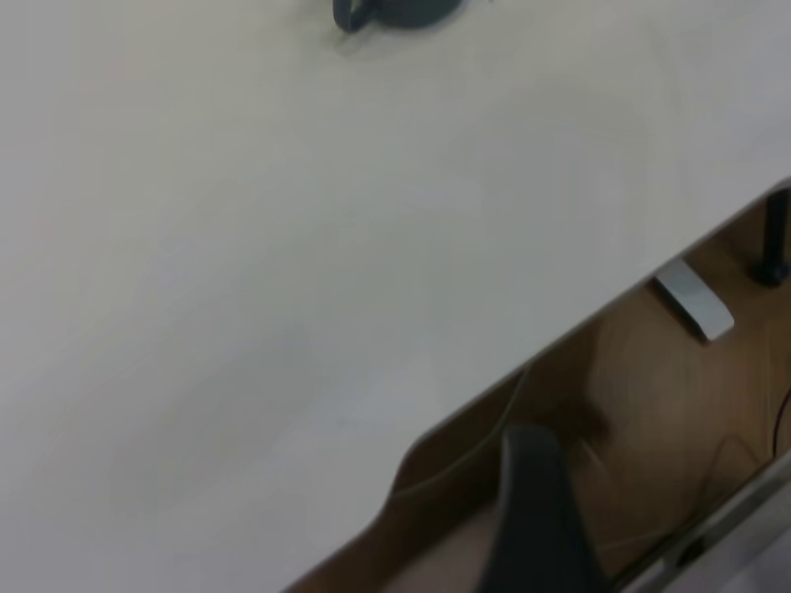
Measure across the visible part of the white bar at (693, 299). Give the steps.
Actual size ≈ 7.5 cm
Endpoints: (678, 315), (708, 286)
Size in the image = √((708 − 678)² + (315 − 286)²) = 42 px
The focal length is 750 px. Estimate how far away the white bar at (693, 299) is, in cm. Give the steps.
Distance = focal length × actual size ÷ size in the image = 750 × 7.5 ÷ 42 = 133.9 cm
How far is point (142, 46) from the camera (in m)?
0.563
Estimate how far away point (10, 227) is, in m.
0.512
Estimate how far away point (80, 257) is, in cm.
50.4
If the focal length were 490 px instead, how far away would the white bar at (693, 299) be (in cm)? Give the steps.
Distance = focal length × actual size ÷ size in the image = 490 × 7.5 ÷ 42 = 87.5 cm
